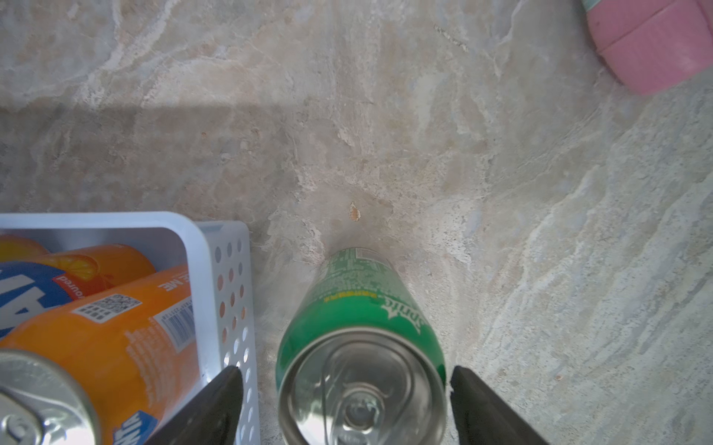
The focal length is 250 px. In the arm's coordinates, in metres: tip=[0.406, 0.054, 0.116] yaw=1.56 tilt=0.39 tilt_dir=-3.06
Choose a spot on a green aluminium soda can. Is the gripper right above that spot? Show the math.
Green aluminium soda can: pixel (358, 308)
Where the gripper would land: (347, 379)
Gap right in the image: about 0.004 m
Gap up in the image: about 0.028 m
Image right, in the arm's axes = (cos(yaw), sin(yaw)) = (cos(1.56), sin(1.56)) = (0.011, 1.000)
Image up, in the arm's axes = (-sin(yaw), cos(yaw)) = (-1.000, 0.011)
Move = gap right * image right + gap up * image up = 0.004 * (0.011, 1.000) + 0.028 * (-1.000, 0.011) = (-0.028, 0.004) m
Goal = tip + move = (0.406, 0.054) + (-0.028, 0.004) = (0.378, 0.058) m
Length of the move = sqrt((-0.028)^2 + 0.004^2) = 0.028 m
Lined up (within 0.02 m)? 0.028 >= 0.02, so no
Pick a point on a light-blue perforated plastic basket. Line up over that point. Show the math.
Light-blue perforated plastic basket: pixel (227, 293)
Where the gripper would land: (347, 379)
Gap right in the image: about -0.067 m
Gap up in the image: about 0.018 m
Image right, in the arm's axes = (cos(yaw), sin(yaw)) = (cos(1.56), sin(1.56)) = (0.011, 1.000)
Image up, in the arm's axes = (-sin(yaw), cos(yaw)) = (-1.000, 0.011)
Move = gap right * image right + gap up * image up = -0.067 * (0.011, 1.000) + 0.018 * (-1.000, 0.011) = (-0.019, -0.067) m
Goal = tip + move = (0.406, 0.054) + (-0.019, -0.067) = (0.387, -0.013) m
Length of the move = sqrt((-0.019)^2 + (-0.067)^2) = 0.070 m
Already lined up (within 0.02 m)? 0.070 >= 0.02, so no
